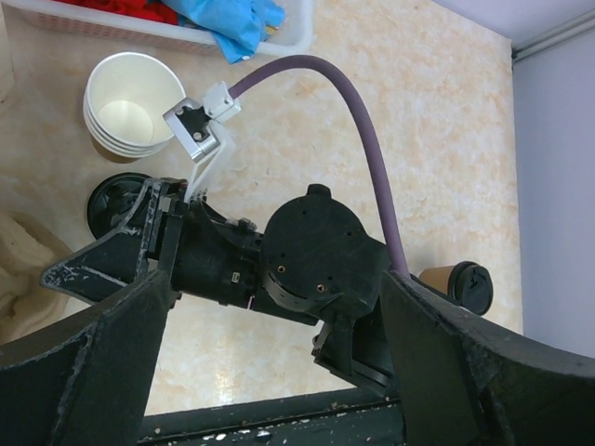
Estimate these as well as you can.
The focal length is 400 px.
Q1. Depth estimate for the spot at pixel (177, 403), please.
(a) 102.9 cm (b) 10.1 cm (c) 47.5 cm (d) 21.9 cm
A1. c

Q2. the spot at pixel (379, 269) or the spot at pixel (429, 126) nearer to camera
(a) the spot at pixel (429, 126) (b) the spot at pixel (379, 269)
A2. b

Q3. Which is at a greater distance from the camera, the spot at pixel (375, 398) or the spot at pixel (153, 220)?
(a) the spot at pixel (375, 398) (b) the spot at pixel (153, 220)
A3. a

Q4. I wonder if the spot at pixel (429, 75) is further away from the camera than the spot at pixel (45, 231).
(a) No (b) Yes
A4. b

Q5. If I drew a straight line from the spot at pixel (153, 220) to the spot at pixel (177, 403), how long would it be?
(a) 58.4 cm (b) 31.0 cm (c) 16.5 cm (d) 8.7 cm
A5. b

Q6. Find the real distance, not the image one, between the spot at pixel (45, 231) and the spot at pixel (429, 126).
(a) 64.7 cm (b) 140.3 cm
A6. a

